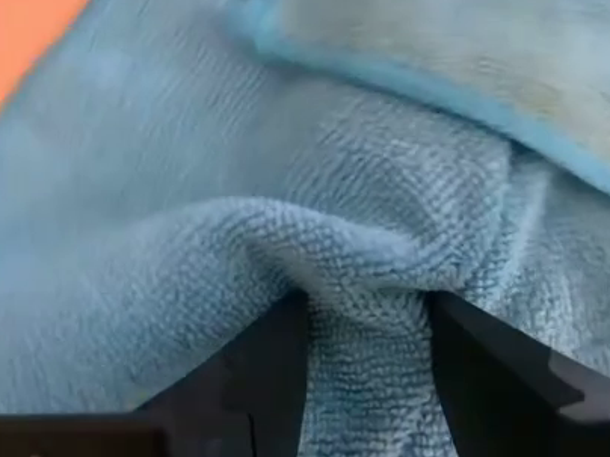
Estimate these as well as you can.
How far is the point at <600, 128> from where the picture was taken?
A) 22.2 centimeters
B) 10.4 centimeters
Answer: B)
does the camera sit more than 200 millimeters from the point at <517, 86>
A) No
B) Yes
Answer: A)
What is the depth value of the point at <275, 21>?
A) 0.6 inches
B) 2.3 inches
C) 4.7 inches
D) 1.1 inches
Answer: C)
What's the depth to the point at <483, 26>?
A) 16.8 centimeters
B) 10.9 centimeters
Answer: B)
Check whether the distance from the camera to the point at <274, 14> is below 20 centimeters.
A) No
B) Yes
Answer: B)
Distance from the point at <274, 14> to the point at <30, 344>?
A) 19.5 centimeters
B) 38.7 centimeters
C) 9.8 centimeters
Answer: C)
